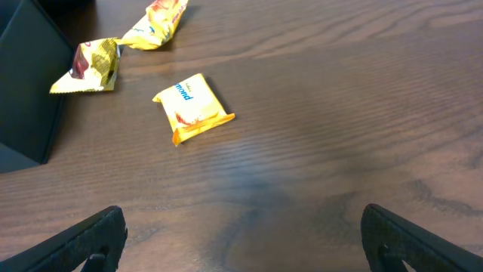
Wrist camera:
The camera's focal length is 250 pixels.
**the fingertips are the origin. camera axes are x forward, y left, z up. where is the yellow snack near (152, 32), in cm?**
(20.4, 10.7, 16.0)

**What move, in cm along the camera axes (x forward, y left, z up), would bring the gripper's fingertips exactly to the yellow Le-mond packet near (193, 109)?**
(13.4, 4.2, 5.9)

